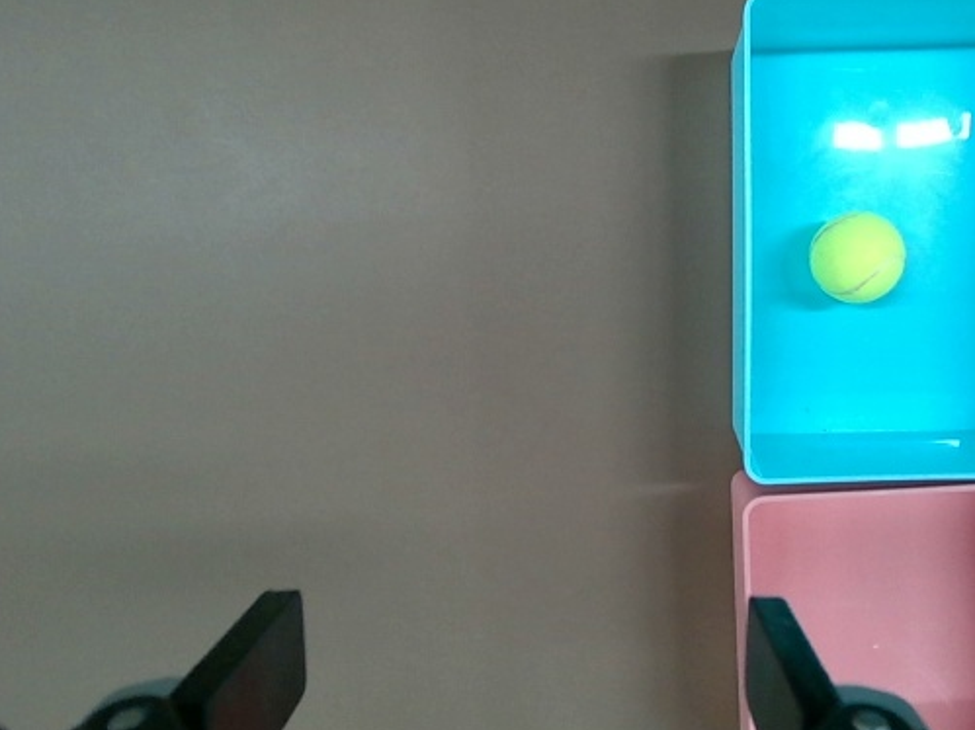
Do you know how wide the yellow-green tennis ball at <856, 248> is?
Options: 64 mm | 134 mm | 44 mm | 92 mm
64 mm
At what distance from the camera does the yellow-green tennis ball at <856, 248> appear?
Options: 518 mm | 200 mm | 322 mm
518 mm
